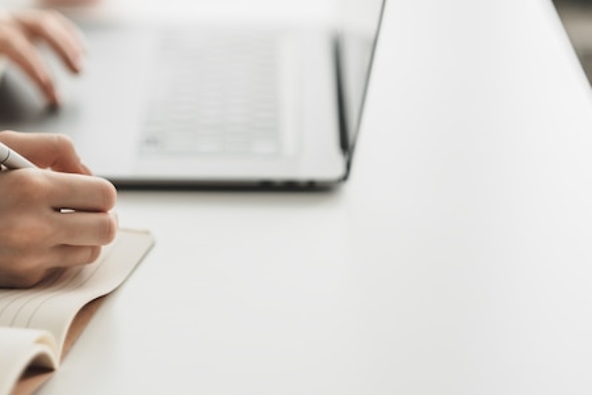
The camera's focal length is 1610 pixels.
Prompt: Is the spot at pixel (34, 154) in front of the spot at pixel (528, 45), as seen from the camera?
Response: Yes

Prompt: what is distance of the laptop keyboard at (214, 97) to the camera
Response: Approx. 42in

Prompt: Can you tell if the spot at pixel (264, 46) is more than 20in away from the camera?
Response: Yes

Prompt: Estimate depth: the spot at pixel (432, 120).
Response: Approx. 41in

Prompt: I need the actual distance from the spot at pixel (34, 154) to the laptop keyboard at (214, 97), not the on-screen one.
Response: Approx. 9in

